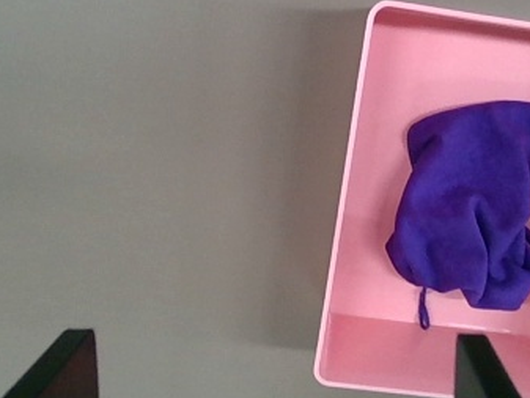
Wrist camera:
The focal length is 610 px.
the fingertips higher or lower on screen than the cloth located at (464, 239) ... Lower
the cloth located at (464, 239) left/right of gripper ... Right
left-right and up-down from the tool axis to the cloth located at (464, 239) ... 14 cm to the right, 8 cm down
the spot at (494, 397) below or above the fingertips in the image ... Below
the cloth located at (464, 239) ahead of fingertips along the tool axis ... 36 cm
